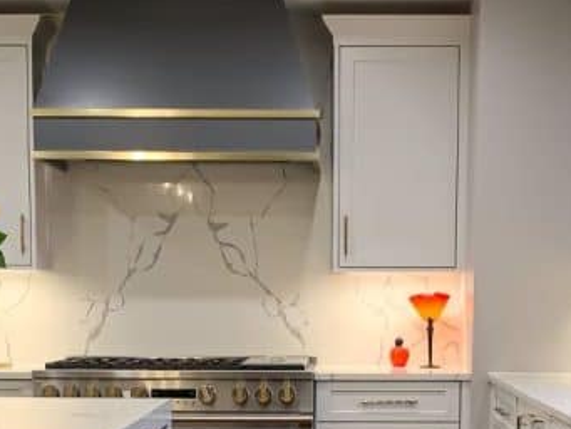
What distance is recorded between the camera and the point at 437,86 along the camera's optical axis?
3.38 meters

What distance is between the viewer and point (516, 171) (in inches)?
123

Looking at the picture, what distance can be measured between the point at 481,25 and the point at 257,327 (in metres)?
1.75

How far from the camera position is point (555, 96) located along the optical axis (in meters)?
3.11

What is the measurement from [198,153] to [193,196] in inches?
21.6

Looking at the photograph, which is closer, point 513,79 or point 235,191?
point 513,79

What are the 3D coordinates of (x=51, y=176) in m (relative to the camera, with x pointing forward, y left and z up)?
(3.67, 1.14, 0.18)

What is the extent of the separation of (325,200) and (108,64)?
120 cm

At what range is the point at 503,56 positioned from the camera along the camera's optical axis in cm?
312

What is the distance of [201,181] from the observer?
371 centimetres

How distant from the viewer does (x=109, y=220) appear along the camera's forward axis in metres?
3.74

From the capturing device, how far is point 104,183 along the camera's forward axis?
12.3 ft

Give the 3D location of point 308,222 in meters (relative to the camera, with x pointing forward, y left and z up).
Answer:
(3.71, -0.12, -0.04)

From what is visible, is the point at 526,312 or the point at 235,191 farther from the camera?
the point at 235,191

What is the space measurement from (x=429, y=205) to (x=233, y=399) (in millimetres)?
1216

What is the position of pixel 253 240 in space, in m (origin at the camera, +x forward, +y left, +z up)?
(3.72, 0.16, -0.13)

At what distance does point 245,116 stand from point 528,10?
1250 mm

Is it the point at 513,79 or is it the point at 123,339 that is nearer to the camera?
the point at 513,79

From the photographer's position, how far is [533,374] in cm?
309

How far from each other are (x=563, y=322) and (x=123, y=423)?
6.74 feet

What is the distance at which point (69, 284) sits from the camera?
12.3 feet
